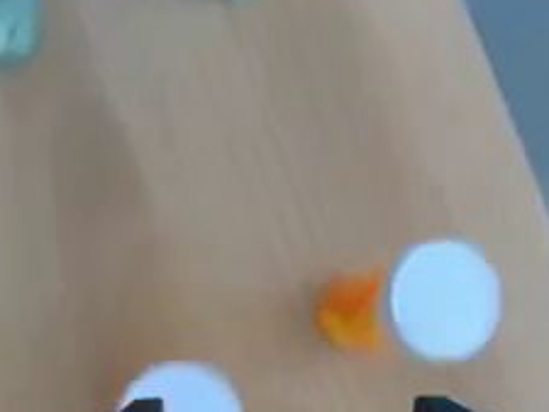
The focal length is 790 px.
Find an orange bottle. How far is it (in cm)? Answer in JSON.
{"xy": [357, 310], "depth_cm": 21.7}
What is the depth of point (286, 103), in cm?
23.5
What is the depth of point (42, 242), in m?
0.218
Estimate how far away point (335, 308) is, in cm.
22.8
